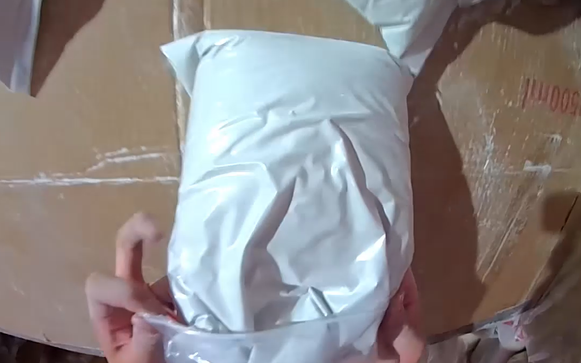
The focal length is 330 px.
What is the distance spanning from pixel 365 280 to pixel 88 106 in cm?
20.9

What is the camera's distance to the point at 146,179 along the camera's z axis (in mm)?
228

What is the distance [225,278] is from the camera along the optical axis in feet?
0.48

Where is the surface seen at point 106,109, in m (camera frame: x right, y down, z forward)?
(-0.127, -0.050, 0.201)

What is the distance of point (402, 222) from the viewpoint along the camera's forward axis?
0.17 meters

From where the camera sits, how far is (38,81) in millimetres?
179

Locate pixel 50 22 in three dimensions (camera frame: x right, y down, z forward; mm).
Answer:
(-161, -109, 162)

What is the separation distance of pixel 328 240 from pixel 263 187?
41mm

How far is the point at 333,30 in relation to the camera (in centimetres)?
20.2

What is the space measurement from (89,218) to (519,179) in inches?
16.03

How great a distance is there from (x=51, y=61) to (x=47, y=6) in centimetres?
4.1

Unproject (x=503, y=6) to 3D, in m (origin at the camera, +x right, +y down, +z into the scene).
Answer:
(0.181, -0.140, 0.203)

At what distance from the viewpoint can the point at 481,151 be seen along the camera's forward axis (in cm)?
26.3

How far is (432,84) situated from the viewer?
0.23 m

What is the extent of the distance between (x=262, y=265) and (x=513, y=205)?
11.97 inches

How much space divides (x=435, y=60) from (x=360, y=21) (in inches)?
2.65

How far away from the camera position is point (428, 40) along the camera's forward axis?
0.20 m

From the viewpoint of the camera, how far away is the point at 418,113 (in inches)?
9.40
